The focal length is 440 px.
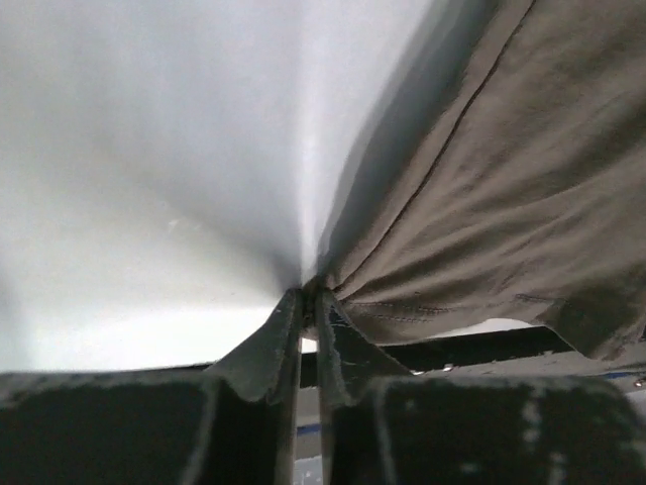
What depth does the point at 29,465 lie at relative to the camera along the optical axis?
30 mm

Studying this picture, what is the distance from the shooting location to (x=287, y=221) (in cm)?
12.1

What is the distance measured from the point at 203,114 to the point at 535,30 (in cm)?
7.3

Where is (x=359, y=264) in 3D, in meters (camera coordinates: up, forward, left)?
(-0.007, 0.140, -0.012)

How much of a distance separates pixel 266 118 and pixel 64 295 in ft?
0.26

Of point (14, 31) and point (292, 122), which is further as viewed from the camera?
point (292, 122)

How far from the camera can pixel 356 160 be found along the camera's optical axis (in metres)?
0.11

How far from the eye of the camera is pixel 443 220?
136 millimetres

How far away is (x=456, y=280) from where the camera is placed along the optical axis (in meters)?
0.17

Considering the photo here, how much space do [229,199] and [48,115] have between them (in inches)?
1.66

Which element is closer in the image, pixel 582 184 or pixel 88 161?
pixel 88 161

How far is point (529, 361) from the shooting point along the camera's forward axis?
265 millimetres

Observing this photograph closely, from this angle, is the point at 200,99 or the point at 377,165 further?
the point at 377,165

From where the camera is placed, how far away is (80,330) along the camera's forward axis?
0.14 metres

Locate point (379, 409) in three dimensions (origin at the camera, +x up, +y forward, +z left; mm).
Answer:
(-13, 33, -4)

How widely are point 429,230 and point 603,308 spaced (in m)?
0.13

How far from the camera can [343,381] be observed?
2.84 inches

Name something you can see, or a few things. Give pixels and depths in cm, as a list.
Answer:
- underwear [568,182]: 13.7 cm
